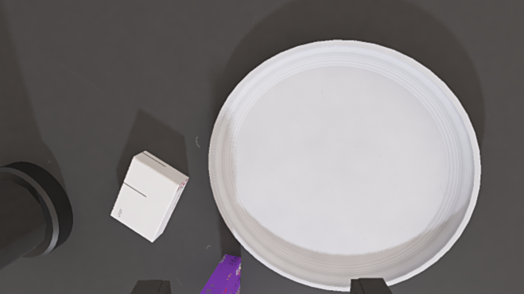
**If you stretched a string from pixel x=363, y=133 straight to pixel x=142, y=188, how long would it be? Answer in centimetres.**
~16.9 cm

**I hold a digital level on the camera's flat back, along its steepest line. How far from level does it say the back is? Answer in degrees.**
~21 degrees

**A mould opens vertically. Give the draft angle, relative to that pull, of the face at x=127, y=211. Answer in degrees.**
~90 degrees

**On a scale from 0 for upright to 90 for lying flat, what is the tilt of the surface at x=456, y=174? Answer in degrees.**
~66 degrees

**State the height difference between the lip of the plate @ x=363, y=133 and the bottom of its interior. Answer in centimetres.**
~1.1 cm

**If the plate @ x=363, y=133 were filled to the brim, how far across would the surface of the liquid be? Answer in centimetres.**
~16.8 cm

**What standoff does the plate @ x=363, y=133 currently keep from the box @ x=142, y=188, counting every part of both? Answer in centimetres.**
~2.4 cm

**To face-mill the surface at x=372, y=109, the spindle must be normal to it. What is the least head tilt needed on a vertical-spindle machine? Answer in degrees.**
~0 degrees

